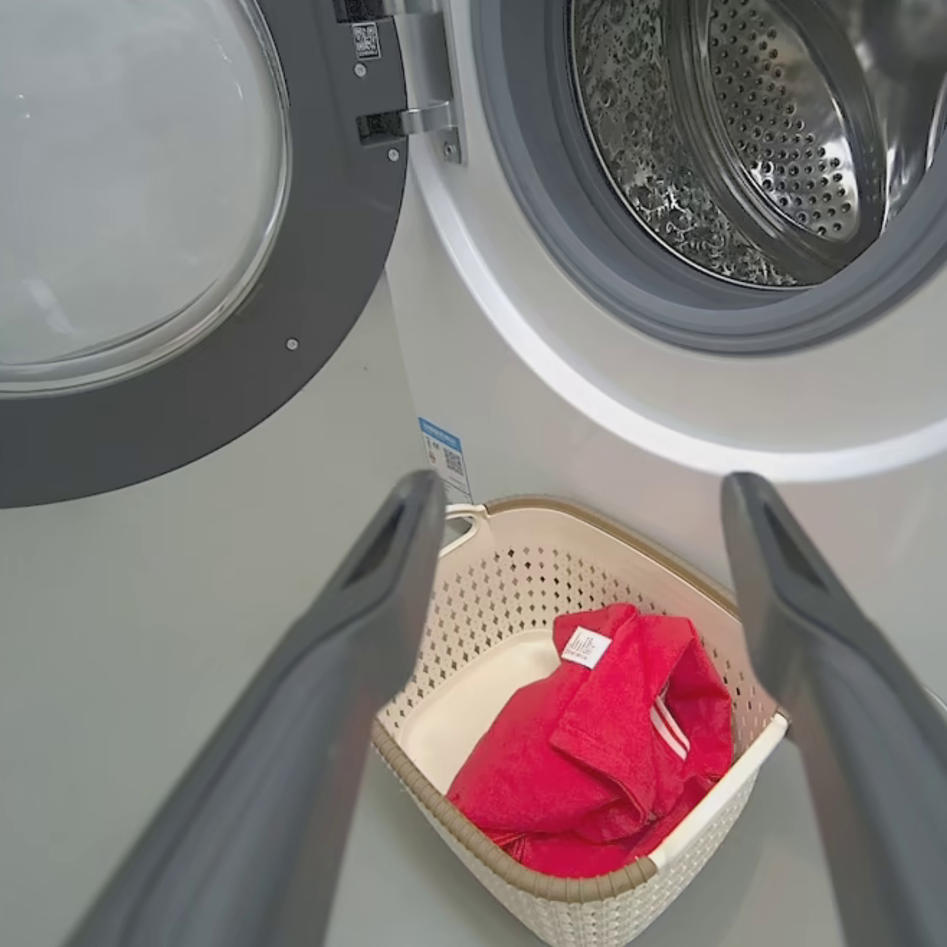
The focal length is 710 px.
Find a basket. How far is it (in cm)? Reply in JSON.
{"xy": [546, 560], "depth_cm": 57.5}
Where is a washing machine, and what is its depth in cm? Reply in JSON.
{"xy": [769, 200], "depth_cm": 73.8}
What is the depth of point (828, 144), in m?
0.672
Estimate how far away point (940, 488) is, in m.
0.354
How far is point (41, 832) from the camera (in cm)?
51.1
